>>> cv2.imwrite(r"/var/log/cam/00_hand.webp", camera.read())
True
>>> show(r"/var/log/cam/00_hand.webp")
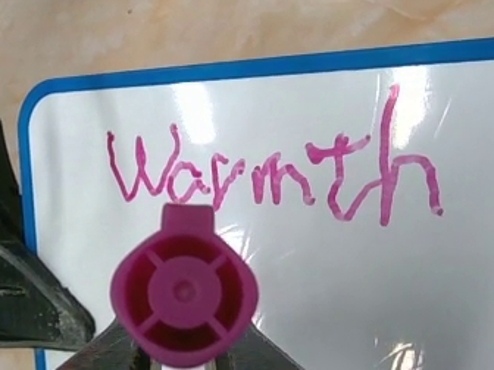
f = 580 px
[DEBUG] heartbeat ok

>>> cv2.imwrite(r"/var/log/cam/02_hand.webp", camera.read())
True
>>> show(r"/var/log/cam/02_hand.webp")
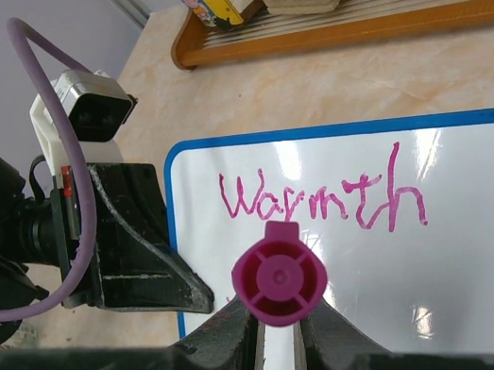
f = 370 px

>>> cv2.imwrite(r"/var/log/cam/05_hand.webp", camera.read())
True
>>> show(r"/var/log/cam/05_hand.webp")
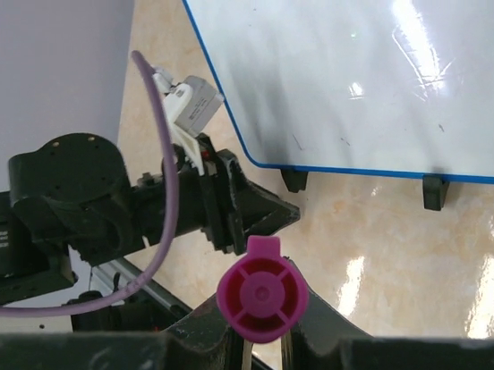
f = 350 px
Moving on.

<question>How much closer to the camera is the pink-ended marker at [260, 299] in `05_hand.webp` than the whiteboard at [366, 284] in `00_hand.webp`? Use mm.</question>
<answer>99 mm</answer>
